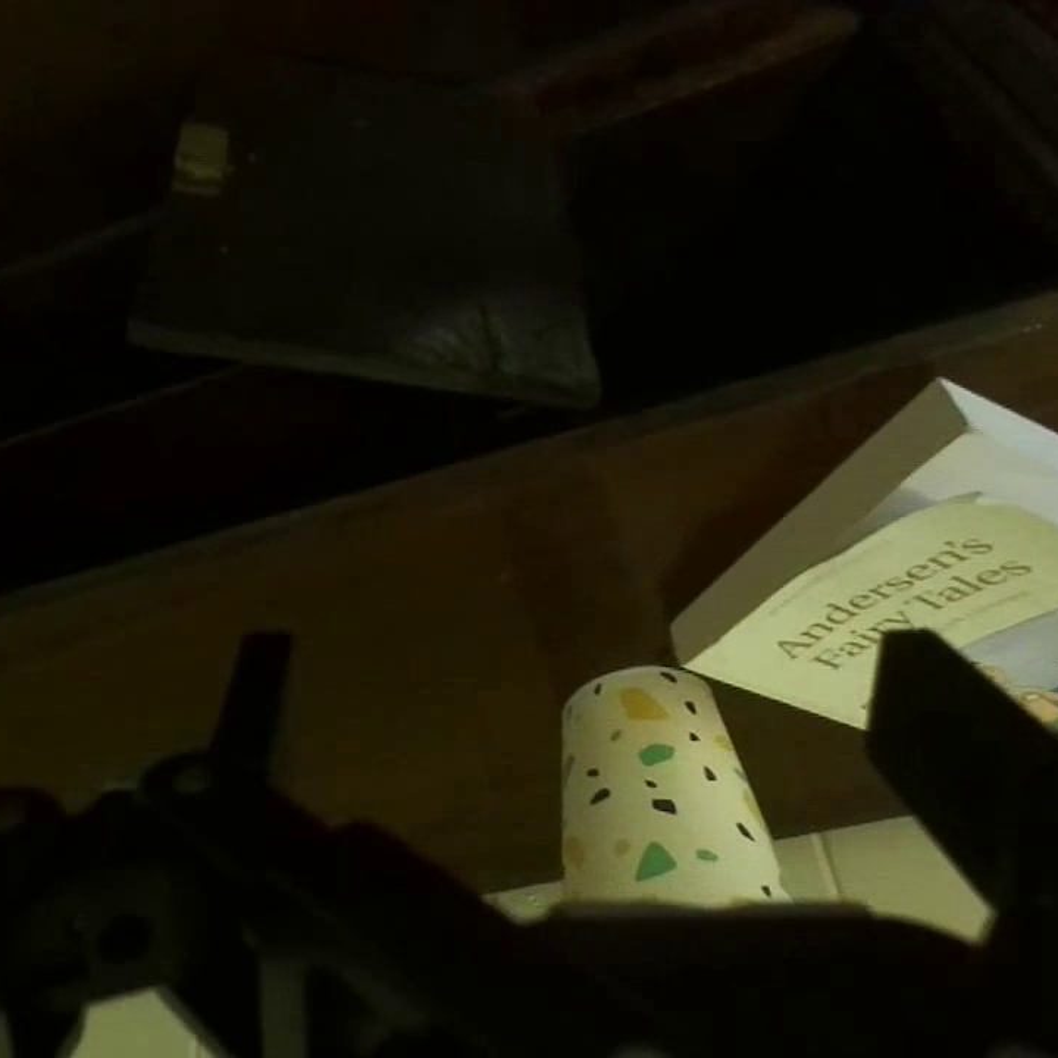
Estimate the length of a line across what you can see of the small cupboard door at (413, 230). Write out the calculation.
Real size ≈ 15.0 cm
Endpoints: (171, 196), (581, 254)
Size in the image = √((581 - 171)² + (254 - 196)²) = 414 px
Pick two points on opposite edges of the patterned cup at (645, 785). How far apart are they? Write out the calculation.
Real size ≈ 6.4 cm
Endpoints: (561, 785), (749, 786)
Size in the image = √((749 - 561)² + (786 - 785)²) = 188 px
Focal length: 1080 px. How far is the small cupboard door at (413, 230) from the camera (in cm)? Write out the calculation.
Depth = focal length × real size / size in the image = 1080 × 15.0 / 414 = 39.1 cm
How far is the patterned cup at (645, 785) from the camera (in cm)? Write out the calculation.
Depth = focal length × real size / size in the image = 1080 × 6.4 / 188 = 36.8 cm
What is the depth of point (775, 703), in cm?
42.7
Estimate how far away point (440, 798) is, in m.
0.477
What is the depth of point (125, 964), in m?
0.115
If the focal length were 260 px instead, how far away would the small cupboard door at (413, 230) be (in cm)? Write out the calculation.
Depth = focal length × real size / size in the image = 260 × 15.0 / 414 = 9.4 cm
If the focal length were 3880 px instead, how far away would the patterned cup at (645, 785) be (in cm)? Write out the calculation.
Depth = focal length × real size / size in the image = 3880 × 6.4 / 188 = 132.1 cm
